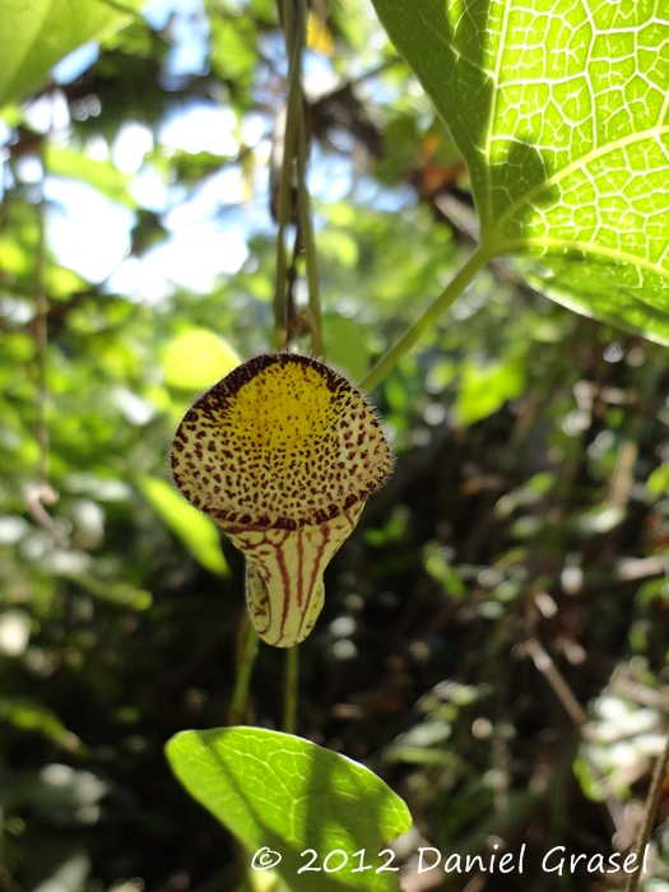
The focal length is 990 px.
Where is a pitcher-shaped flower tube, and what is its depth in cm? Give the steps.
Position in the image: (282, 478)
Opposite edges: (277, 353), (287, 646)
Size in the image = sqrt((287 - 277)^2 + (646 - 353)^2) = 293 px
True size: about 4.3 cm
Distance = focal length * true size / size in the image = 990 * 4.3 / 293 = 14.5 cm
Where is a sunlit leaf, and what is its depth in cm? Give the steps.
Position in the image: (292, 802)
Opposite edges: (170, 740), (396, 881)
Size in the image = sqrt((396 - 170)^2 + (881 - 740)^2) = 266 px
True size: about 4.0 cm
Distance = focal length * true size / size in the image = 990 * 4.0 / 266 = 14.9 cm
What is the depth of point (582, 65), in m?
0.142
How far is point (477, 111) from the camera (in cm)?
15.1
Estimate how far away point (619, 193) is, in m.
0.153
